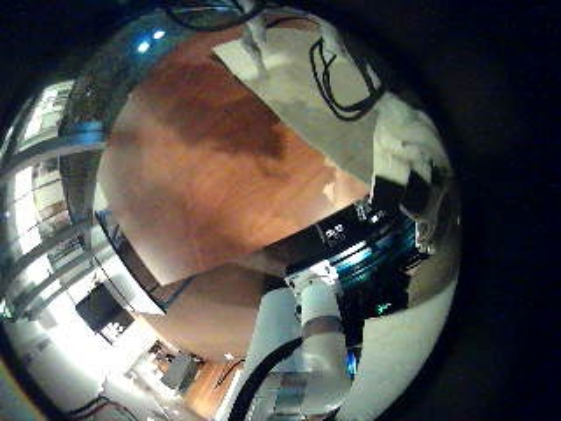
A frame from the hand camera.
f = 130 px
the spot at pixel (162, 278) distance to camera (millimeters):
487
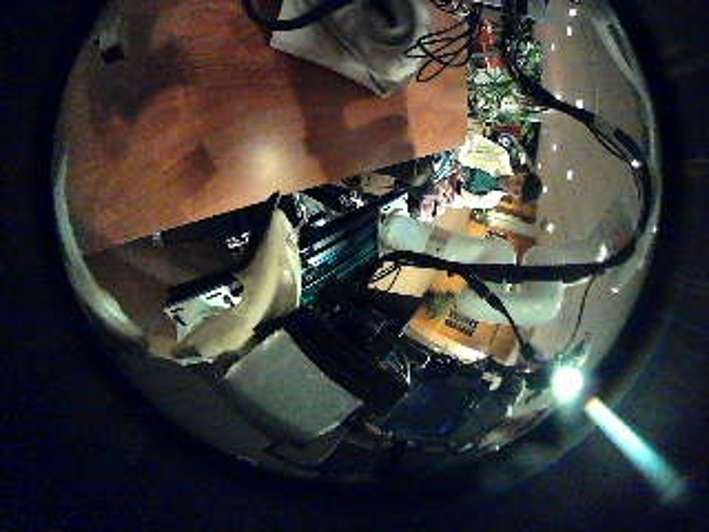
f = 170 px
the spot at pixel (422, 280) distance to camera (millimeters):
3079
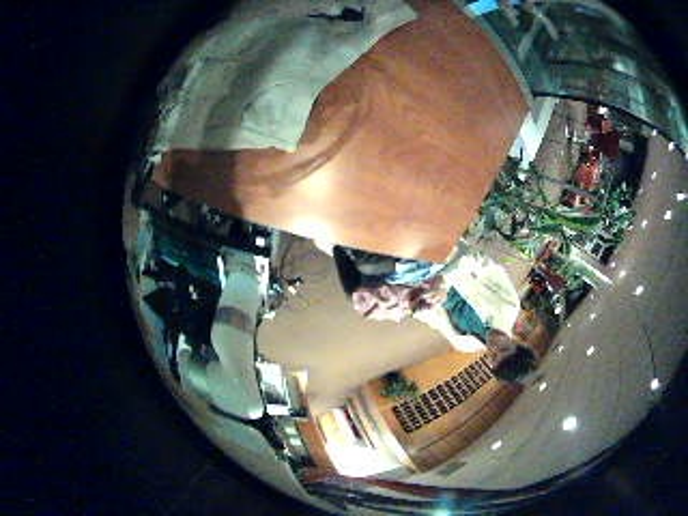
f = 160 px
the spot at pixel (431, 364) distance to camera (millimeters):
3539
